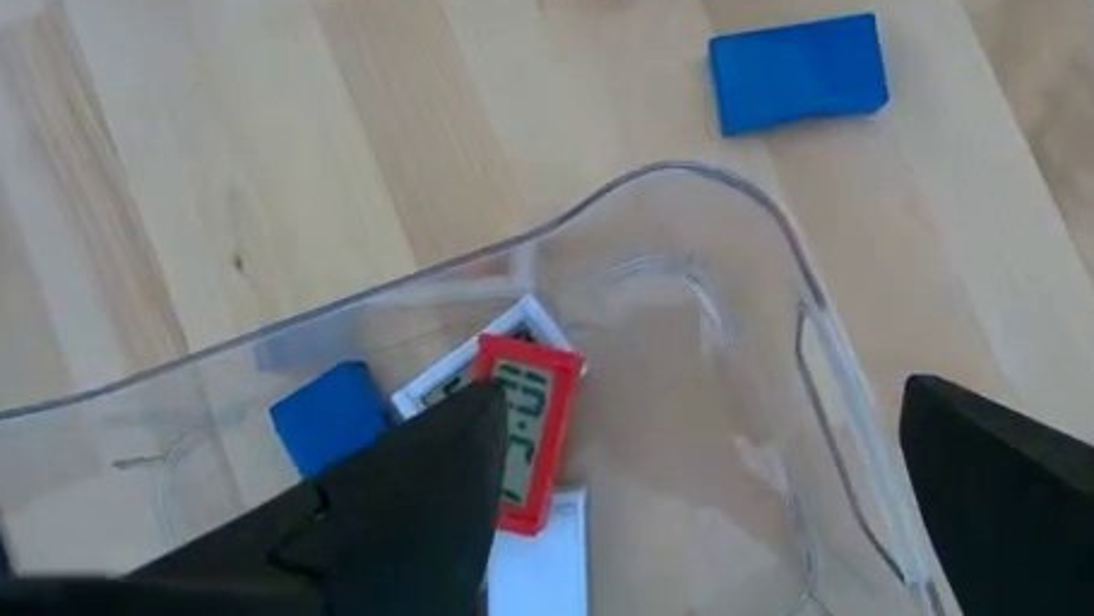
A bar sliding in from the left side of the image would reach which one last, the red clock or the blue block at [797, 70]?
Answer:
the blue block
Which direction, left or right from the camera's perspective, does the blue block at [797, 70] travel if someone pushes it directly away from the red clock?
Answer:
right
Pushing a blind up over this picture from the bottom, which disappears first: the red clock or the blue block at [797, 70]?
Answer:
the red clock
